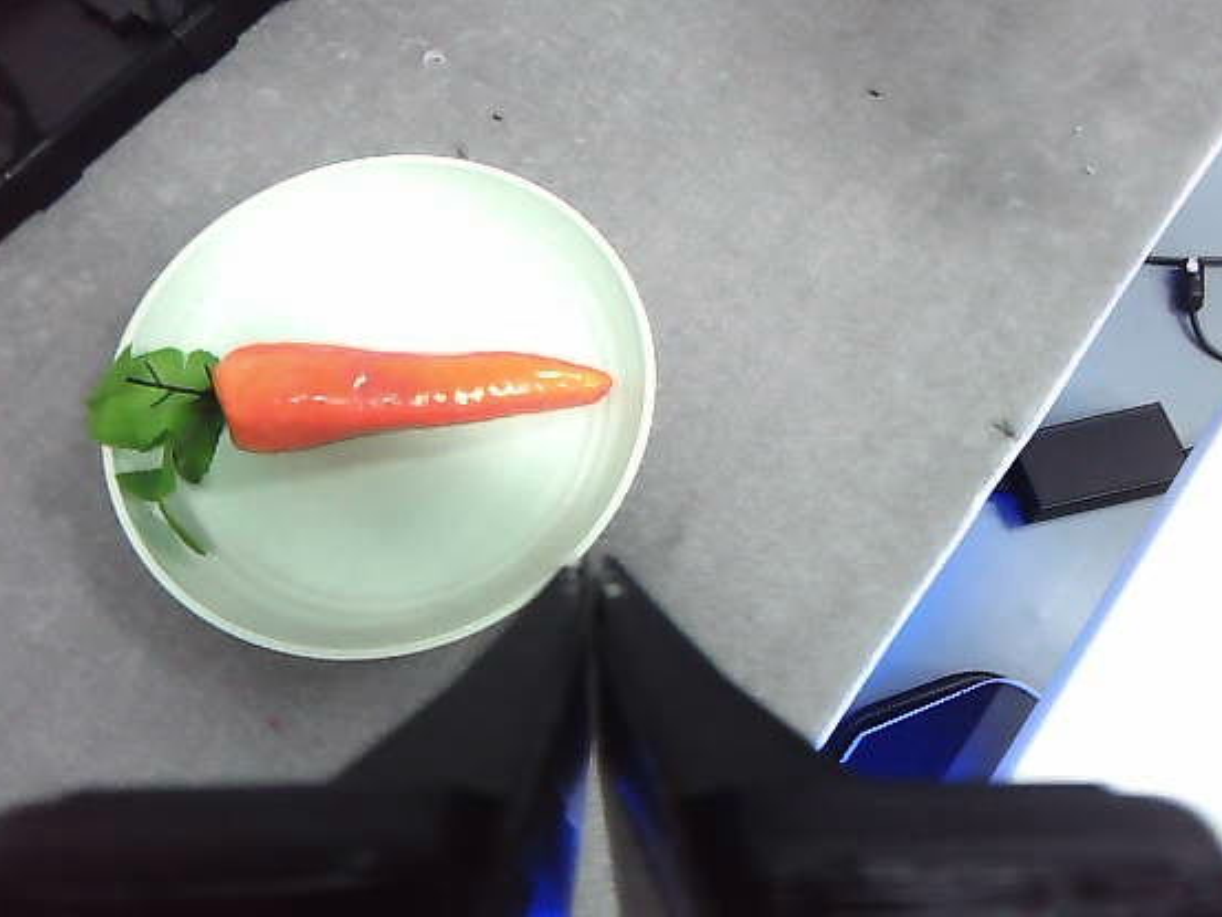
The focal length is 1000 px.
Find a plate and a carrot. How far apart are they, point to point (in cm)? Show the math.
Plate: pixel (370, 546), depth ~ 36.5 cm
Carrot: pixel (292, 396), depth ~ 36.0 cm
Gap across the image ~ 6.1 cm
Depth gap = 36.5 - 36.0 = 0.5 cm
Total distance = sqrt(gap across the image**2 + depth gap**2) = sqrt(6.1**2 + 0.5**2) = 6.1 cm
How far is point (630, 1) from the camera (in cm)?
47.1
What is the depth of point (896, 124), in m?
0.434
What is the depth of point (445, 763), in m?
0.081
